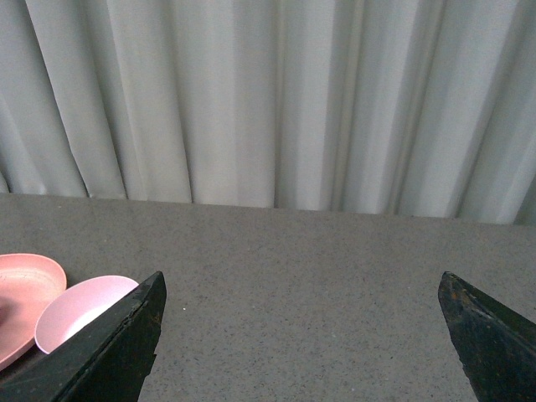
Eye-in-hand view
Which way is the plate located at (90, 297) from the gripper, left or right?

left

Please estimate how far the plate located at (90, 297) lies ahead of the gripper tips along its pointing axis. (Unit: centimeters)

24.1

